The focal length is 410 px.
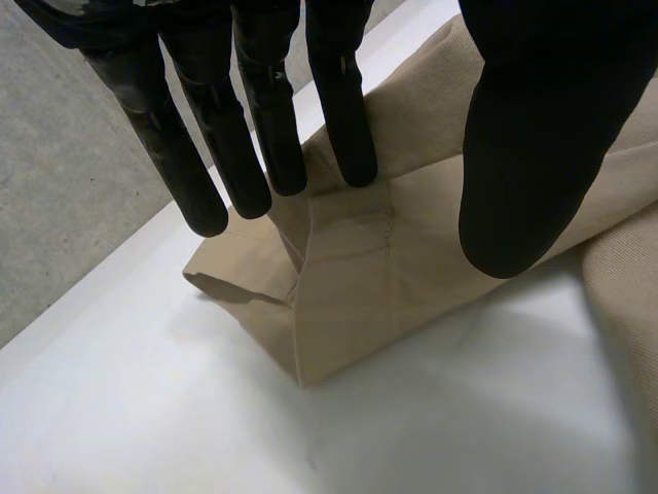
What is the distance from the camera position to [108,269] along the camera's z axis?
49.0cm

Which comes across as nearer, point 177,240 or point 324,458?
point 324,458

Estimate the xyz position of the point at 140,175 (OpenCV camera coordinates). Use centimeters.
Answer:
(-26.8, -10.6, 56.7)

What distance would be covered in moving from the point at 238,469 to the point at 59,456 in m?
0.139

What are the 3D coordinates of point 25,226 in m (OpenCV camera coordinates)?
(-0.377, -0.029, 0.494)

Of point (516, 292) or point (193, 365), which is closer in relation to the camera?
point (516, 292)

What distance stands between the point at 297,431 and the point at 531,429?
0.252 feet

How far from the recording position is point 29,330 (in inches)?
18.83

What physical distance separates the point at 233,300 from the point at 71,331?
23.4 centimetres

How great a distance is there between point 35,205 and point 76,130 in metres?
0.108

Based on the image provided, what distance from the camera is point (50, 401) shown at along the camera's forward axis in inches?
10.94

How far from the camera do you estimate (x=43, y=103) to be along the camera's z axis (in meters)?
0.492

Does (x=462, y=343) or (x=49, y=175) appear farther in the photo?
(x=49, y=175)

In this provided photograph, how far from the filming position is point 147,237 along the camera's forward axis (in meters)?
0.502

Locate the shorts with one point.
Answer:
(360, 300)

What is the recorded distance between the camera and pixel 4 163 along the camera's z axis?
1.563ft

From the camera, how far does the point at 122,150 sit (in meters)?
0.550

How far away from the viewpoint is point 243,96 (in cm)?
64.1
